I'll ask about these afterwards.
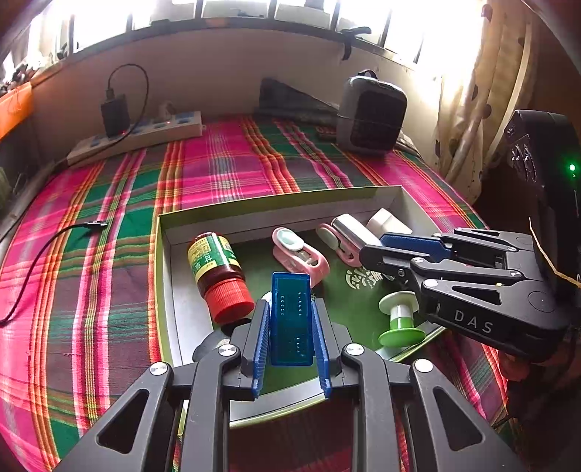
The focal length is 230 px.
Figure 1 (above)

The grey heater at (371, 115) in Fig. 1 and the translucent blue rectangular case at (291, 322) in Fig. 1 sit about 33 centimetres from each other.
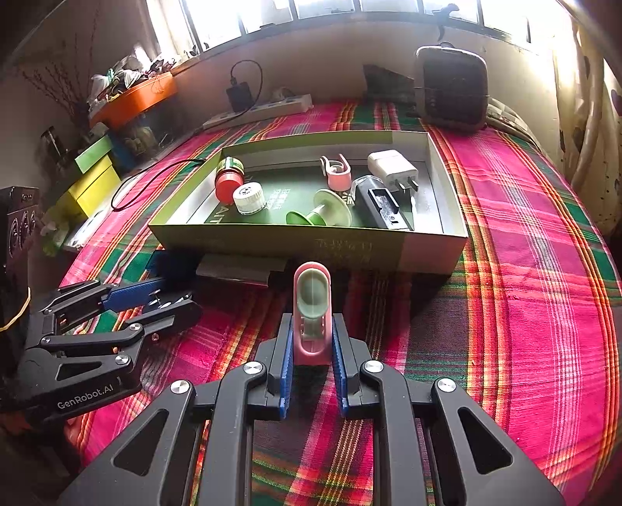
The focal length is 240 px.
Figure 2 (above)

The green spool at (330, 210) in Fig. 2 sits 15 centimetres from the camera.
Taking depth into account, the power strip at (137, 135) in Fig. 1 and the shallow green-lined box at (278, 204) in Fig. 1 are 28 centimetres apart.
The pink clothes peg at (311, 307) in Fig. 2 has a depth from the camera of 11 centimetres.
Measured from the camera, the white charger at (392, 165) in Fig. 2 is 18 centimetres away.
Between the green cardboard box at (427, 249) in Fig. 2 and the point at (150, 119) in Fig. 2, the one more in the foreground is the green cardboard box at (427, 249) in Fig. 2.
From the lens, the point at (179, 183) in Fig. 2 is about 31 centimetres away.
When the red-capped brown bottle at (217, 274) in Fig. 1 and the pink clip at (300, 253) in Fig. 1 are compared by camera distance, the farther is the pink clip.
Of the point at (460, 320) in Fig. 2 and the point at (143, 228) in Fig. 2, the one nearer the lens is the point at (460, 320) in Fig. 2.
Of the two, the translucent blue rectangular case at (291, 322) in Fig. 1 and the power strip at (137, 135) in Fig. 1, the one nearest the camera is the translucent blue rectangular case.
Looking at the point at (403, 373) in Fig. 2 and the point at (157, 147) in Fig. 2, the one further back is the point at (157, 147) in Fig. 2.
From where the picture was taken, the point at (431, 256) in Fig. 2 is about 13 centimetres away.
